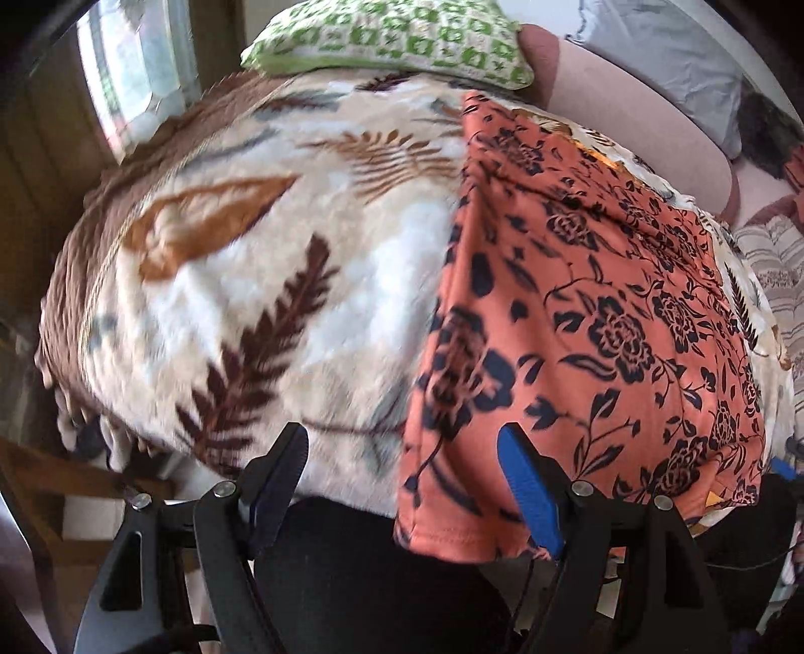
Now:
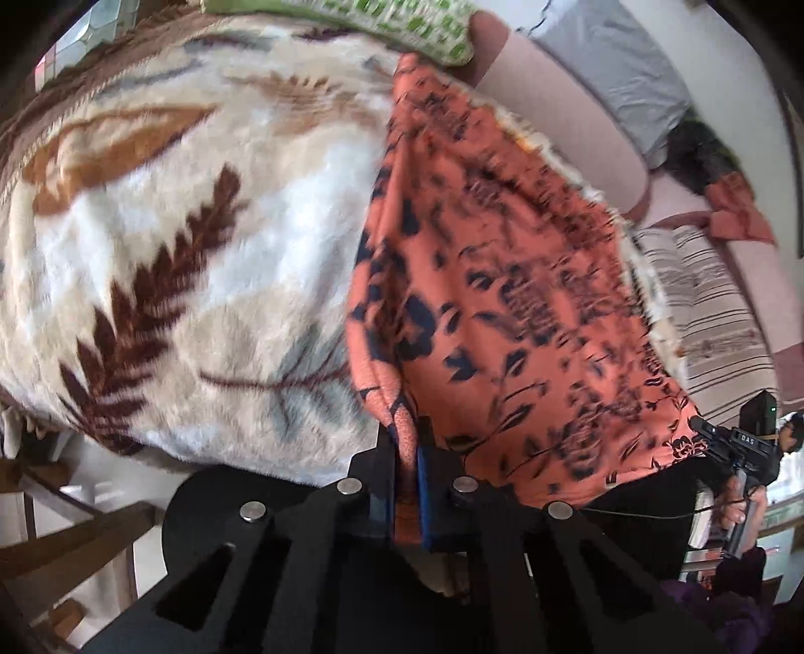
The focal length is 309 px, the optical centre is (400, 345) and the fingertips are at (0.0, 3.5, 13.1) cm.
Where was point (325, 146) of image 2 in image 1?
[402, 209]
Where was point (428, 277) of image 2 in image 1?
[506, 331]
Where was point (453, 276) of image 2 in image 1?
[536, 324]
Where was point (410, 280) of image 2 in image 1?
[487, 337]
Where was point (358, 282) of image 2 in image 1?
[429, 349]
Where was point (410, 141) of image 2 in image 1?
[483, 188]
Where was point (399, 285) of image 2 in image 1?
[474, 345]
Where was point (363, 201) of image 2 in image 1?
[441, 261]
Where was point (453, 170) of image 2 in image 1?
[532, 208]
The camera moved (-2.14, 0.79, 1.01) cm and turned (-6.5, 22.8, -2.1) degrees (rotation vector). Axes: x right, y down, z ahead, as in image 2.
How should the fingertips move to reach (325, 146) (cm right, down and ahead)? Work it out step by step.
In image 1: (402, 209)
Lens distortion: too large to triangulate
Depth ~ 15.3 cm
Right of the camera ~ -4.5 cm
Down from the camera ~ -11.9 cm
From the fingertips = (right, down, depth) - fingertips = (-4.5, -11.9, 15.3) - (0.0, 3.5, 13.1) = (-4.5, -15.4, 2.2) cm
Between the fingers? no
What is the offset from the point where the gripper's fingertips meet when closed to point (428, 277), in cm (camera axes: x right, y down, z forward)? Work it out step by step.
In image 1: (506, 331)
Lens distortion: too large to triangulate
Depth ~ 16.5 cm
Right of the camera = (x - centre x) * depth / focal length = (428 - 400) * 16.5 / 309 = 1.5 cm
Down from the camera = (y - centre y) * depth / focal length = (277 - 345) * 16.5 / 309 = -3.6 cm
From the fingertips = (right, down, depth) - fingertips = (1.5, -3.6, 16.5) - (0.0, 3.5, 13.1) = (1.5, -7.1, 3.4) cm
Between the fingers? no
